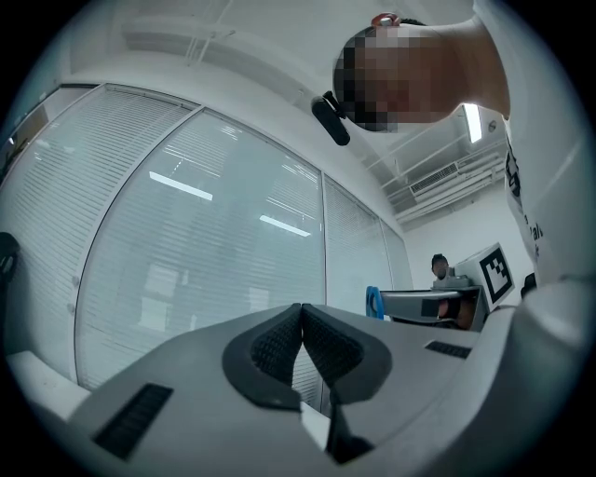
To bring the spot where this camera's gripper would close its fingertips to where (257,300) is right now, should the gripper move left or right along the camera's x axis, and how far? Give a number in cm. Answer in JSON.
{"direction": "left", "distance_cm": 17.6}

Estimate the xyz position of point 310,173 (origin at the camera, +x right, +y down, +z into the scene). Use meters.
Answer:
(0.080, -0.482, 1.027)

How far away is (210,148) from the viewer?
58.6 cm

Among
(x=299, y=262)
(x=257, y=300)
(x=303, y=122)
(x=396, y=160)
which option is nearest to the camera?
(x=257, y=300)

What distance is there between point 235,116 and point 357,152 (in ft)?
6.191

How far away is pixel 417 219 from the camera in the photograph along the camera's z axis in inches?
85.69

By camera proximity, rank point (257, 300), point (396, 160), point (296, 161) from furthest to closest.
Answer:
point (396, 160) → point (296, 161) → point (257, 300)

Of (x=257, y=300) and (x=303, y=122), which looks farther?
(x=303, y=122)

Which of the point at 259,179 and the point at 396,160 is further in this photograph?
the point at 396,160

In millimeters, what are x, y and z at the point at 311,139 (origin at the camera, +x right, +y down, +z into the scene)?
(116, -991, 1268)

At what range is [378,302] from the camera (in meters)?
0.159

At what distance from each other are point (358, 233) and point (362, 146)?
1587 mm

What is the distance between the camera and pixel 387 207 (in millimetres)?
2113

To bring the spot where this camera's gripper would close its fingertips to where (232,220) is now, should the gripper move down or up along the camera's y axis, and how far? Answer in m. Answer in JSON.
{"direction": "up", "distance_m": 0.121}

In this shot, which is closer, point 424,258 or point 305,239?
point 305,239

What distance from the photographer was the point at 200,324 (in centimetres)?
36.6

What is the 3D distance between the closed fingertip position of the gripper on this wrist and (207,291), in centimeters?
47.2

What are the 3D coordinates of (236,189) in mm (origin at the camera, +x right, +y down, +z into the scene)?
(-301, -220, 612)

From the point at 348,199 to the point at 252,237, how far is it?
1.002 meters

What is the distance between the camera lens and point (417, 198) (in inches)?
71.96

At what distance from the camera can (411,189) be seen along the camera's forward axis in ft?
5.830

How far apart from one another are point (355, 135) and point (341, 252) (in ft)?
5.826

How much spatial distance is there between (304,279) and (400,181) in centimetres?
257.8

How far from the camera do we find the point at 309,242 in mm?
776

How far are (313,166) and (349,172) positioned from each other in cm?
67.6

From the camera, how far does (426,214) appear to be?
6.792ft

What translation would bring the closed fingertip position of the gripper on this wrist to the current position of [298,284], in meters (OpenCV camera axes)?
(-0.016, 0.176, 0.537)
